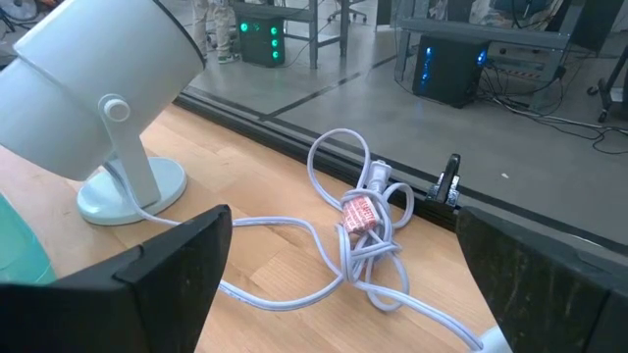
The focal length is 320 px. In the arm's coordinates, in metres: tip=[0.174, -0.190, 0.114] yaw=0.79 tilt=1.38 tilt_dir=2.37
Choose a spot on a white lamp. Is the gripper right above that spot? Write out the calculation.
White lamp: pixel (101, 69)
Going straight down, the gripper lands: below the picture
Offset right in the picture: about -0.170 m
Offset up in the picture: about 0.159 m
Picture right, in the arm's axes = (cos(yaw), sin(yaw)) = (cos(0.79), sin(0.79)) = (0.704, 0.710)
Picture up, in the arm's axes = (-sin(yaw), cos(yaw)) = (-0.710, 0.704)
Move = offset right * picture right + offset up * picture up = -0.170 * (0.704, 0.710) + 0.159 * (-0.710, 0.704) = (-0.233, -0.009) m
Goal = tip + move = (0.174, -0.190) + (-0.233, -0.009) = (-0.059, -0.199) m
Length of the move = sqrt((-0.233)^2 + (-0.009)^2) = 0.233 m
Lined up (within 0.02 m)? 0.233 >= 0.02, so no
